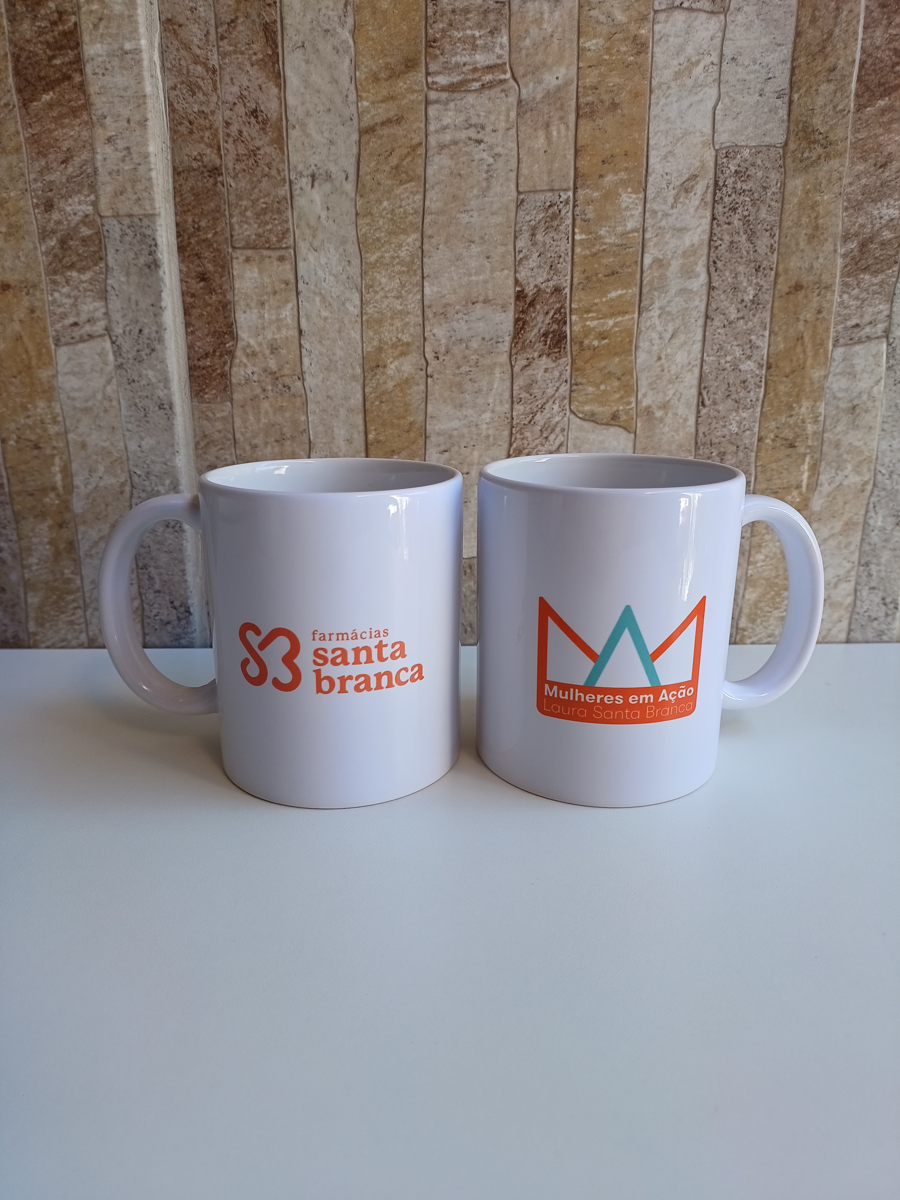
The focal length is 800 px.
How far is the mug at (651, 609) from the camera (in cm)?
26.5
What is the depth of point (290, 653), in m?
0.22
